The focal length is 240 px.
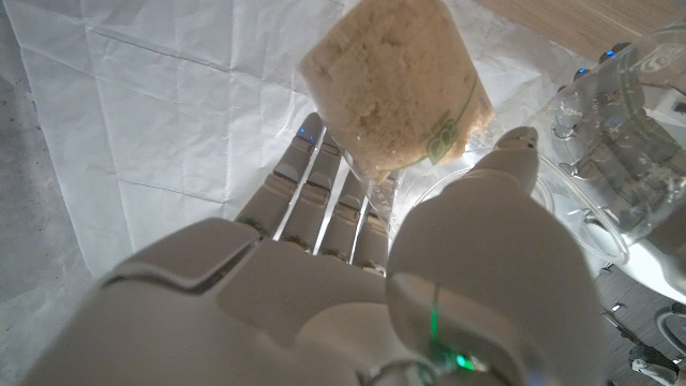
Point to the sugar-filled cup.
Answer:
[391,91]

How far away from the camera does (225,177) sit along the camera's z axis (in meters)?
0.616

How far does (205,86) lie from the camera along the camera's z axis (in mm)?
516

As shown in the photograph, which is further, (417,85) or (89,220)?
(89,220)

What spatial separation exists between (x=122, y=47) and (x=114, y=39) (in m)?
0.017

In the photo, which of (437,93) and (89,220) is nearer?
(437,93)

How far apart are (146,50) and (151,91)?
7.3 centimetres

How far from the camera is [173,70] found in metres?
0.499

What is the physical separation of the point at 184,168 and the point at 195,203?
9.3 cm

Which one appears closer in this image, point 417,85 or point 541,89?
point 417,85

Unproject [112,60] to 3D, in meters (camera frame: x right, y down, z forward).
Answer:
(-0.477, -0.264, 0.482)

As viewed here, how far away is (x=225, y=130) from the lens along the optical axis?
56.0cm

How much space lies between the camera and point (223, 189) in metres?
0.630

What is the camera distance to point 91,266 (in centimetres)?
72.8

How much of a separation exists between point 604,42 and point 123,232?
1.180 metres

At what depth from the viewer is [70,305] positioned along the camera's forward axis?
77.5 centimetres

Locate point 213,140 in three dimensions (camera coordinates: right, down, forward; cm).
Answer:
(-32.0, -13.4, 57.1)

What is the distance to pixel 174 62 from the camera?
49.2 cm
